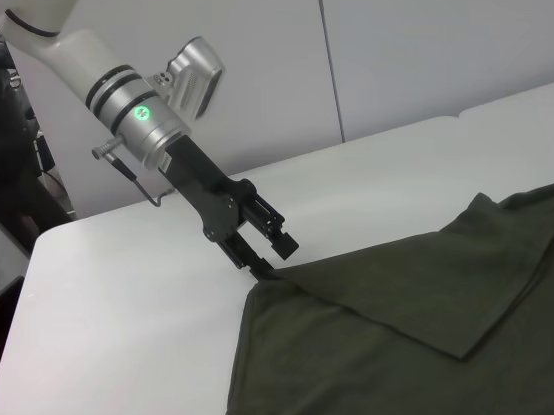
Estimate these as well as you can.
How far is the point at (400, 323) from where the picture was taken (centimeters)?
about 49.1 centimeters

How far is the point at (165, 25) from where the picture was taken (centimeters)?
about 79.2 centimeters

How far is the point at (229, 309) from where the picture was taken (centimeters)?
about 56.9 centimeters

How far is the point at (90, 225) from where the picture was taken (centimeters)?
about 81.8 centimeters

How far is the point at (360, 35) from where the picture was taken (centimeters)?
about 84.1 centimeters

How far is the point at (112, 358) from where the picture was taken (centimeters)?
about 54.2 centimeters

